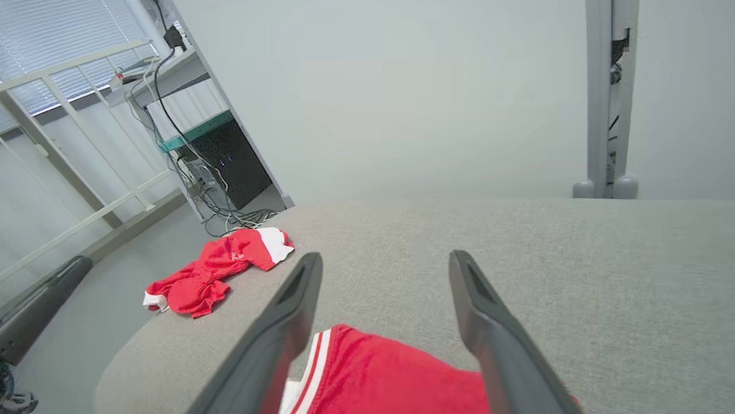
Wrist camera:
Q1. The surface at [426, 166] — depth in cm? Leave out the unit.
A1. 79.7

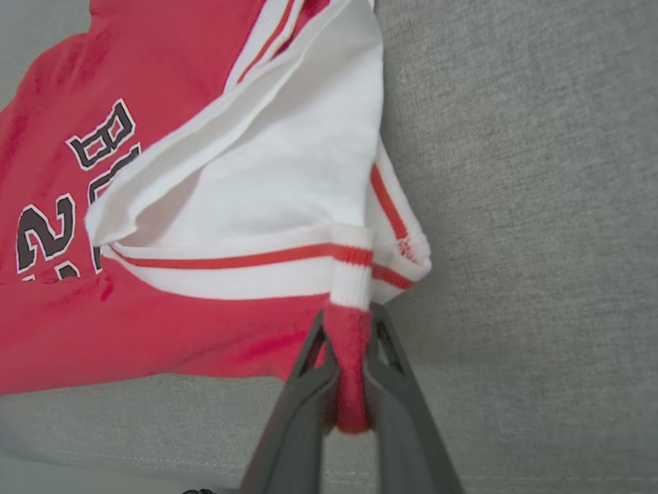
Q2. The surface at [609, 13] — depth in cm? Leave out the unit.
A2. 11.5

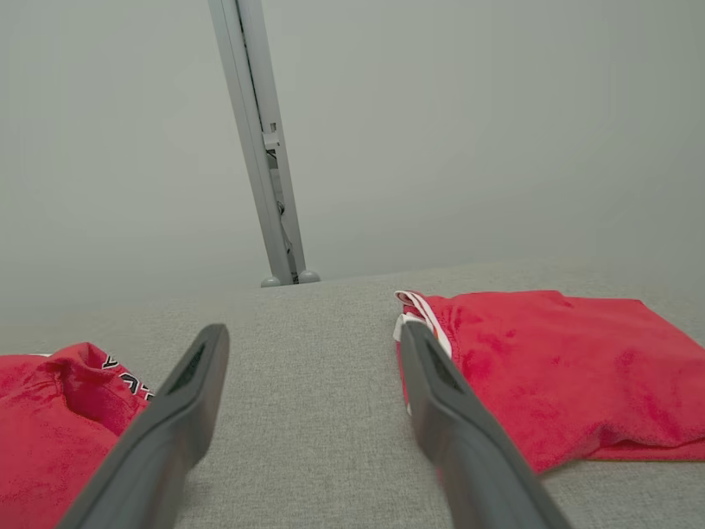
Q3. The surface at [310, 448] — depth in cm? Leave out the unit.
A3. 25.6

